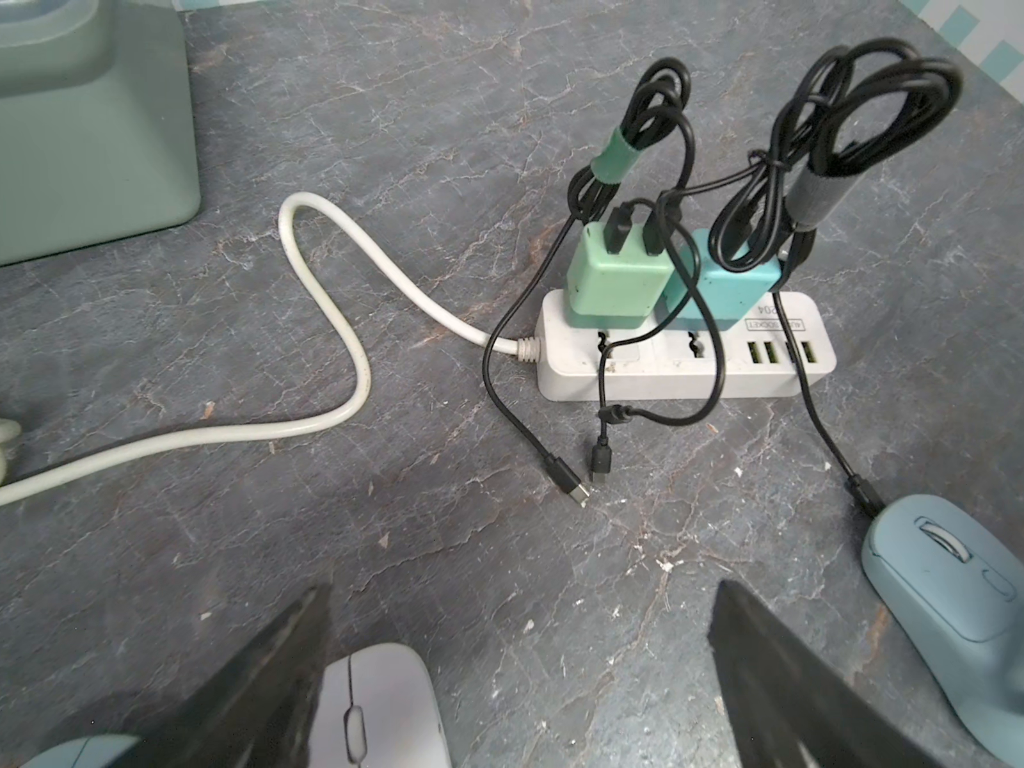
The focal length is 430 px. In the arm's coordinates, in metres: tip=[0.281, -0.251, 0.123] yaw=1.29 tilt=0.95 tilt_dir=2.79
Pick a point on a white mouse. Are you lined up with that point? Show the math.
White mouse: at (377, 704)
Going straight down, the gripper lands at: (495, 612)
Gap right in the picture ≈ -0.044 m
Gap up in the picture ≈ -0.028 m
Picture right, in the arm's axes = (cos(yaw), sin(yaw)) = (cos(1.29), sin(1.29)) = (0.277, 0.961)
Picture up, in the arm's axes = (-sin(yaw), cos(yaw)) = (-0.961, 0.277)
Move = gap right · picture right + gap up · picture up = -0.044 · (0.277, 0.961) + (-0.028) · (-0.961, 0.277) = (0.015, -0.050) m
Goal = tip + move = (0.281, -0.251) + (0.015, -0.050) = (0.296, -0.301) m
Length of the move = √(0.015² + (-0.050)²) = 0.052 m
Lined up (within 0.02 m)? 0.052 ≥ 0.02, so no
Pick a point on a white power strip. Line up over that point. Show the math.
White power strip: at (683, 372)
Going straight down, the gripper lands at: (495, 612)
Gap right in the picture ≈ 0.091 m
Gap up in the picture ≈ 0.100 m
Picture right, in the arm's axes = (cos(yaw), sin(yaw)) = (cos(1.29), sin(1.29)) = (0.277, 0.961)
Picture up, in the arm's axes = (-sin(yaw), cos(yaw)) = (-0.961, 0.277)
Move = gap right · picture right + gap up · picture up = 0.091 · (0.277, 0.961) + 0.100 · (-0.961, 0.277) = (-0.071, 0.115) m
Goal = tip + move = (0.281, -0.251) + (-0.071, 0.115) = (0.210, -0.136) m
Length of the move = √((-0.071)² + 0.115²) = 0.135 m
Lined up before moving (within 0.02 m)? 0.135 ≥ 0.02, so no
